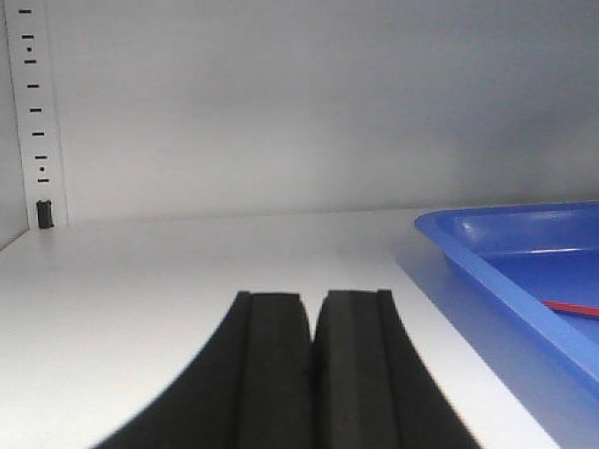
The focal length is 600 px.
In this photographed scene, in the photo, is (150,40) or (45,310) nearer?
(45,310)

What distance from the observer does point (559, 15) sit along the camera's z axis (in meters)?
0.53

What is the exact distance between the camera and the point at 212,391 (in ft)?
0.27

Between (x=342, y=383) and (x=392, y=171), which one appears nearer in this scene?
(x=342, y=383)

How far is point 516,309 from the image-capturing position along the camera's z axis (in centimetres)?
25.3

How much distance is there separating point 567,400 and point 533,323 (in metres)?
0.03

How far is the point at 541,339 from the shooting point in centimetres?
24.2

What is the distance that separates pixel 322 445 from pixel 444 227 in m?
0.33

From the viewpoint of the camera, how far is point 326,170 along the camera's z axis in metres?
0.54

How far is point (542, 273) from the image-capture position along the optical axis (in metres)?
0.36

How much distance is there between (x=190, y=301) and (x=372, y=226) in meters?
0.19

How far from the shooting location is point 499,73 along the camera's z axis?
0.54m

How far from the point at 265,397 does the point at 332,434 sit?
1.2 cm

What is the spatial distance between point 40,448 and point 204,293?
0.14 m

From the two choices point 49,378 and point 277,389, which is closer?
point 277,389

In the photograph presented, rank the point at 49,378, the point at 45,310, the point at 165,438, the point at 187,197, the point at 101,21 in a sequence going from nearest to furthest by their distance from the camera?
the point at 165,438 < the point at 49,378 < the point at 45,310 < the point at 101,21 < the point at 187,197

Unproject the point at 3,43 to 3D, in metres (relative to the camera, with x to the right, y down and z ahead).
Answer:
(-0.228, -0.140, 0.468)

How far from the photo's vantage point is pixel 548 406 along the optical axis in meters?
0.23

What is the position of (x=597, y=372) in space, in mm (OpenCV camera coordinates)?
(98, 49, 203)

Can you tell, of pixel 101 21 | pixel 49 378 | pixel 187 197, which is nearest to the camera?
pixel 49 378

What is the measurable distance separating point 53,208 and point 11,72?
0.11m

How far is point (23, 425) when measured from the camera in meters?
0.23

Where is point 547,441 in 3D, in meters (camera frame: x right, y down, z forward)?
(0.084, 0.073, 0.211)
